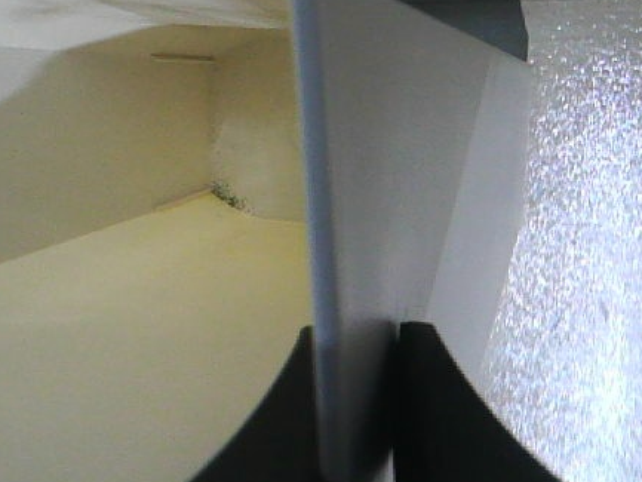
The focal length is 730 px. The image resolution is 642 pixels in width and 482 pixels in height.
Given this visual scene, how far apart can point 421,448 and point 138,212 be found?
485 mm

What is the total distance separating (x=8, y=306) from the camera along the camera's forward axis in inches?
15.48

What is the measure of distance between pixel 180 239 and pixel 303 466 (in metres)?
0.42

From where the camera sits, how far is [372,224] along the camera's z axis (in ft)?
0.35

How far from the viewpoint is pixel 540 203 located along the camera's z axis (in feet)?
1.96

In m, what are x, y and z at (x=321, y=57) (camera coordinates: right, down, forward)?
(0.000, -0.021, 0.085)

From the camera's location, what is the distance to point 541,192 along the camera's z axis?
59.4 cm

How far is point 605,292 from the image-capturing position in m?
0.59

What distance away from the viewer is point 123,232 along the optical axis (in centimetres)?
51.5

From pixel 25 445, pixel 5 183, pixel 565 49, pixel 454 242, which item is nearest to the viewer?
pixel 454 242

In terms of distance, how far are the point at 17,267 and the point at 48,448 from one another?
19.9cm

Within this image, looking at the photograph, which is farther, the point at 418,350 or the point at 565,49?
the point at 565,49

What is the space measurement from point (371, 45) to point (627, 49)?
1.722 ft

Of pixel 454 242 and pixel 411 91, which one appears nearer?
pixel 411 91

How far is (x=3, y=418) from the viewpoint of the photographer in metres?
0.30

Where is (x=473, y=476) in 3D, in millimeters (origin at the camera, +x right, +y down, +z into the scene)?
(16, 24, 76)

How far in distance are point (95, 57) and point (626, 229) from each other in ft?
1.36

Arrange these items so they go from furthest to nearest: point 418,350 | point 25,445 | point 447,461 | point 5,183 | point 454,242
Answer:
point 5,183 > point 25,445 > point 454,242 > point 418,350 > point 447,461

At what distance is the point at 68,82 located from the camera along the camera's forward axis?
0.44 meters

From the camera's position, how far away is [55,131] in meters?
0.43

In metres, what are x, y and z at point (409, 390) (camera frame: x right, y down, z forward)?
(0.012, 0.019, 0.096)

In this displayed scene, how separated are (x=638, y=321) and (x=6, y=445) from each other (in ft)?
1.58

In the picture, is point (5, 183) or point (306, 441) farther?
point (5, 183)
